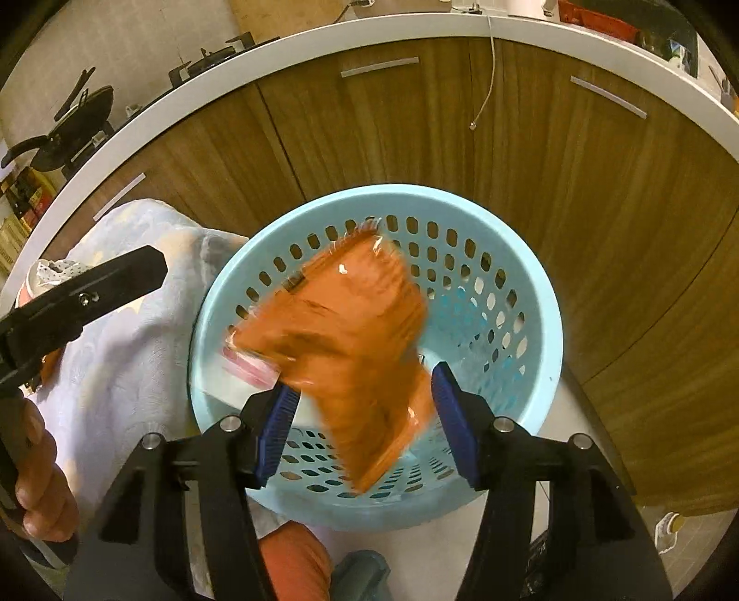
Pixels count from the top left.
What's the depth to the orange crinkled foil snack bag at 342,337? approximately 4.3 inches
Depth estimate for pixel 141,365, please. approximately 5.5 inches
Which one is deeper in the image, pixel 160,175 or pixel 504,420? pixel 160,175
